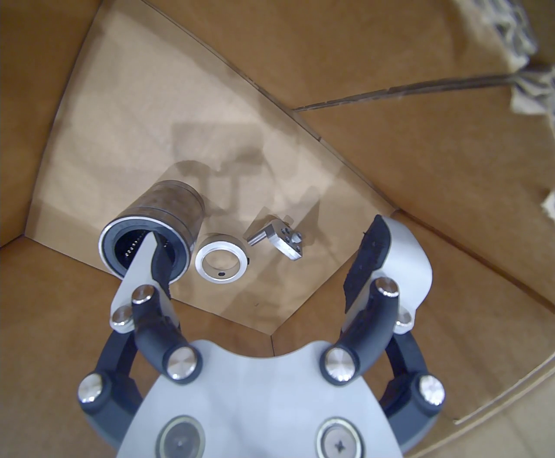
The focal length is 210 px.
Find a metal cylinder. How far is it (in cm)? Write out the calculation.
Pixel: (170, 209)
Endpoints: (130, 204), (186, 269)
Apparent size = √((186 − 130)² + (269 − 204)²) = 86 px
Real size ≈ 5.1 cm
Distance = focal length × real size ÷ apparent size = 210 × 5.1 ÷ 86 = 12.5 cm
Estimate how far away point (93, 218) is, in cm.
17.8
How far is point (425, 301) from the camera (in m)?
0.148
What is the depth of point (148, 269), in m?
0.090
